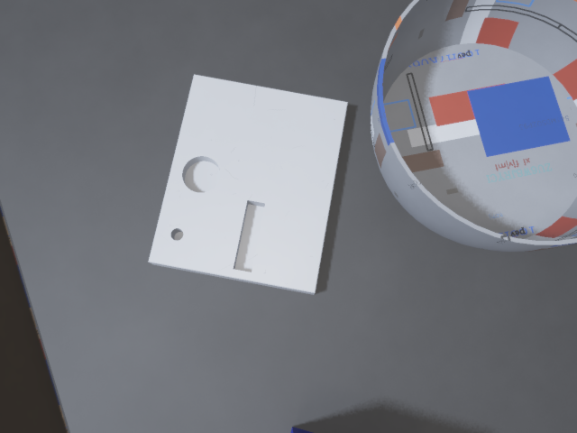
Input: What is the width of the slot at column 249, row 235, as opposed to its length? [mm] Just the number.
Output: 12
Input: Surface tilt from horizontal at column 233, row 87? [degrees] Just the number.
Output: 0
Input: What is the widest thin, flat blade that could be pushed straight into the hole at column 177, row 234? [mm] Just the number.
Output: 8
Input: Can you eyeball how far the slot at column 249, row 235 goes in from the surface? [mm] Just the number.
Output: 11
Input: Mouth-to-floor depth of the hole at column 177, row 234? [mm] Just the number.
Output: 12
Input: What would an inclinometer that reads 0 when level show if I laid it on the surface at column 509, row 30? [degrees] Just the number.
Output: 76
